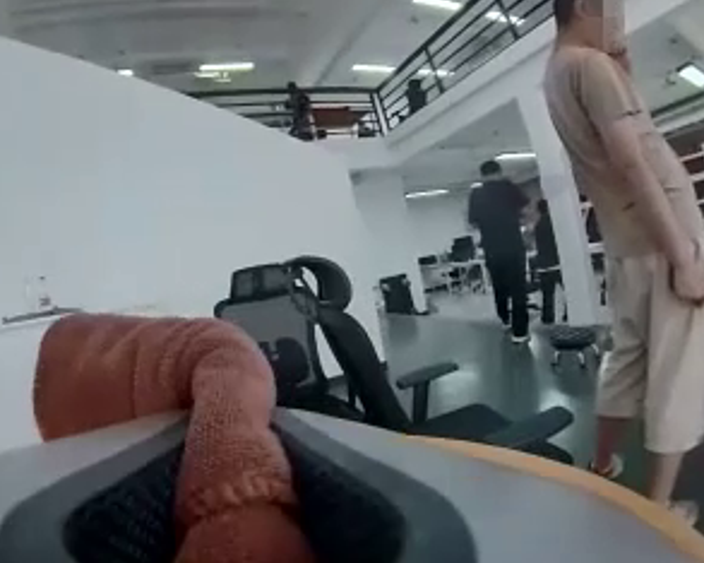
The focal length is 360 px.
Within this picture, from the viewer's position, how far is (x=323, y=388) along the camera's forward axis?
5.917 ft

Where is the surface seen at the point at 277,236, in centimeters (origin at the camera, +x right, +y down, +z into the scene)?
(-57.4, -34.6, 279.2)

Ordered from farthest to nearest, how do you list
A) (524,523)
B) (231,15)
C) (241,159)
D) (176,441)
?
(231,15)
(241,159)
(176,441)
(524,523)

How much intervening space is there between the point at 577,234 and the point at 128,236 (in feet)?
12.284

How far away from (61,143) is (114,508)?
9.594 ft

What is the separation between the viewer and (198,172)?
251.3cm

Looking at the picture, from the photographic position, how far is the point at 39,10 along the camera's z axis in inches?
106.19

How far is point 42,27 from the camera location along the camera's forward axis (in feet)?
9.573

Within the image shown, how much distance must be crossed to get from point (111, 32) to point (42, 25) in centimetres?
99.2

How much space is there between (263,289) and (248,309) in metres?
0.123

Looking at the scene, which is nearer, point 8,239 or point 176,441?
point 176,441

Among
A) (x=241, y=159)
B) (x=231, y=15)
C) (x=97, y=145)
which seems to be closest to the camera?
(x=97, y=145)

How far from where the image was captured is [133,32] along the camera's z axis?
3712mm

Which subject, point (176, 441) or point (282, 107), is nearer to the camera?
point (176, 441)

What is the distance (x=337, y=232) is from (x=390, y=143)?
2.532 m

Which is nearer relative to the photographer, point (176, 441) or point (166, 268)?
point (176, 441)

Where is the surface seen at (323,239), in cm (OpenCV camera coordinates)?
(-23.1, -34.5, 300.3)

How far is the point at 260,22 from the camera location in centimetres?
444.5

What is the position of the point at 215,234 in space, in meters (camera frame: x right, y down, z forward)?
(-1.004, -0.341, 2.536)

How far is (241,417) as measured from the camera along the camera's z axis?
0.304 ft

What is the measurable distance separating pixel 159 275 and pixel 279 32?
4.479 metres

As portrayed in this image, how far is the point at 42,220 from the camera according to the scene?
5.932ft

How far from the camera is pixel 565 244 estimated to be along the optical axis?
11.026 ft
